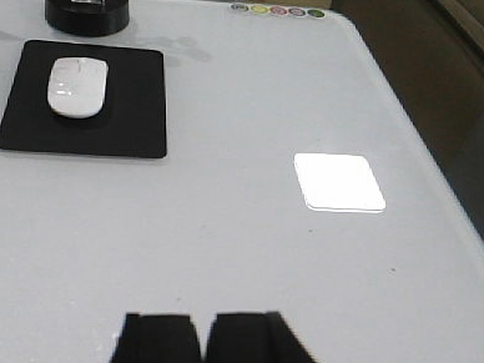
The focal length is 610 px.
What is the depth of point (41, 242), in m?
0.504
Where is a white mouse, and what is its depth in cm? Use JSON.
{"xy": [76, 84], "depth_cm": 63.8}
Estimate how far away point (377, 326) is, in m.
0.484
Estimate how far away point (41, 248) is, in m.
0.500
